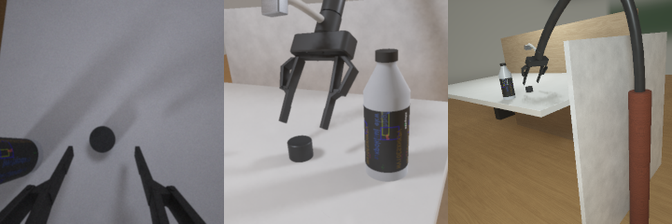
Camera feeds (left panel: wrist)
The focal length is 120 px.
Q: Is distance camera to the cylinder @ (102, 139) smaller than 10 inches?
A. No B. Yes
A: B
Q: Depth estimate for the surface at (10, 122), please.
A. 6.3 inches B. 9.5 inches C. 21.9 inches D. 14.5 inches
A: B
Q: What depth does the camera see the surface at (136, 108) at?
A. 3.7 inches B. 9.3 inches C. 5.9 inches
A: B
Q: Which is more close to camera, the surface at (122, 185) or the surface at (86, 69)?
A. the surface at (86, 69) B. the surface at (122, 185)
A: B
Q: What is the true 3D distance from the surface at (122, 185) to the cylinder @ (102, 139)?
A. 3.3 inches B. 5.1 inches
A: A
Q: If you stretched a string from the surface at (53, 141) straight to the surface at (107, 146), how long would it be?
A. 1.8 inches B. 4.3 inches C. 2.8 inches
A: B
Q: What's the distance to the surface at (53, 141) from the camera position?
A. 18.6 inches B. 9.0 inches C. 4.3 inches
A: B
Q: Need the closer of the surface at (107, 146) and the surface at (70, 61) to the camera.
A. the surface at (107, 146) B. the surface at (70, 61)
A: A
